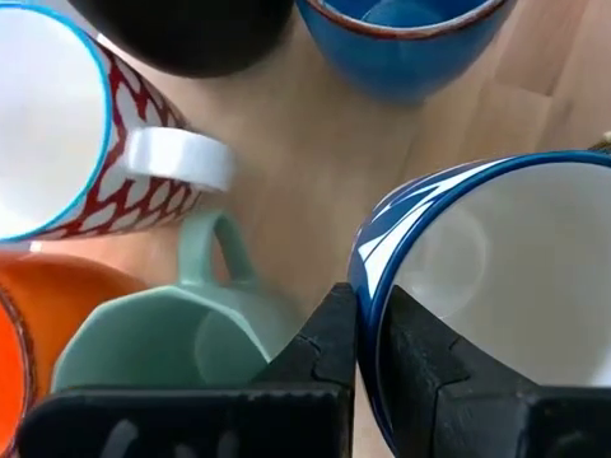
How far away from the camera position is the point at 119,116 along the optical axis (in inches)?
5.67

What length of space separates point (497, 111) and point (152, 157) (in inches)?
8.40

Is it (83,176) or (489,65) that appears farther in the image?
(489,65)

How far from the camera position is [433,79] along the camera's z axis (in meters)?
0.17

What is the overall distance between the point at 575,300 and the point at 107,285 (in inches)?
7.74

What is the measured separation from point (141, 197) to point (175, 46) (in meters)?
0.07

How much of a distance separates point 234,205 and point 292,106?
0.07m

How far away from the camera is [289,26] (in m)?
0.24

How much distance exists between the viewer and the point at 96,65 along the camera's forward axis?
142 mm

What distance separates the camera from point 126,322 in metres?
0.16

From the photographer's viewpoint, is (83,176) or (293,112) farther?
(293,112)

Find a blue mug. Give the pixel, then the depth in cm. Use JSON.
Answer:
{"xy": [401, 37], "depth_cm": 12.8}

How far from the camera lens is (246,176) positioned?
243mm

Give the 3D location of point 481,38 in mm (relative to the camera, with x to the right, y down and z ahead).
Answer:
(63, -68, 142)

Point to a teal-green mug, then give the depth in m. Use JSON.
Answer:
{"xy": [172, 337], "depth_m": 0.201}

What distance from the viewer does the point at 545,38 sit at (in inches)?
9.96

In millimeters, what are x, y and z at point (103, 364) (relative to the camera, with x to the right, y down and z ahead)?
(-76, 51, 160)

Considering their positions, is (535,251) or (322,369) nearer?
(322,369)

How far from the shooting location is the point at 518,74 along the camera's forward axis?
0.838ft
